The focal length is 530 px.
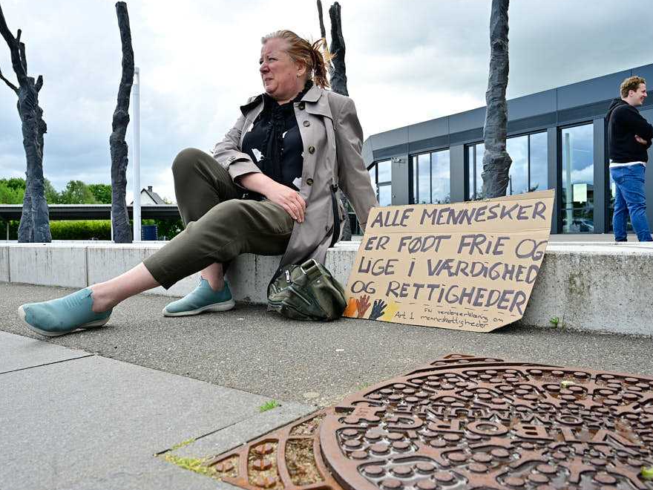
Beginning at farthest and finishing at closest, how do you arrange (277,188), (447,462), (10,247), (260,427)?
(10,247)
(277,188)
(260,427)
(447,462)

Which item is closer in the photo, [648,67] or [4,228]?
[648,67]

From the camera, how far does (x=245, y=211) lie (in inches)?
107

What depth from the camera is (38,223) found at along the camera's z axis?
942 cm

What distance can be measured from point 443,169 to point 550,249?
1811 centimetres

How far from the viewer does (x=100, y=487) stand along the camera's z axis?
1.06m

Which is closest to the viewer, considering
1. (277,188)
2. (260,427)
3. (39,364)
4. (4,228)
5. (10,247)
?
(260,427)

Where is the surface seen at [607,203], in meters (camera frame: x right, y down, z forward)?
(8.39, -1.25, 15.69)

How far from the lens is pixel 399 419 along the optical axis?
133 centimetres

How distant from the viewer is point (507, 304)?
8.34 ft

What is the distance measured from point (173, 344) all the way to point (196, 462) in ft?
4.15

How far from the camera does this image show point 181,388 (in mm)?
1688

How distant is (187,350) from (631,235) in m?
13.4

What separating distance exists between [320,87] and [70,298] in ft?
6.34

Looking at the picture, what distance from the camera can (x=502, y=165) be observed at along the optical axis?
17.0ft

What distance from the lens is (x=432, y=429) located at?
49.9 inches

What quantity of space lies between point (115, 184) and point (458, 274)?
26.5 feet

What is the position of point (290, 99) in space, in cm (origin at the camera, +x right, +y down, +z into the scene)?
(-22, -89, 323)

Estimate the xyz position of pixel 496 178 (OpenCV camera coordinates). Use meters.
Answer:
(1.68, -0.66, 5.21)

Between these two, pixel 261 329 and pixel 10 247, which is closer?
pixel 261 329

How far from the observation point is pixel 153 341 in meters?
2.42

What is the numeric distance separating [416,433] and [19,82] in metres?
11.2

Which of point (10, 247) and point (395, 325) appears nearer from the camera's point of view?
point (395, 325)
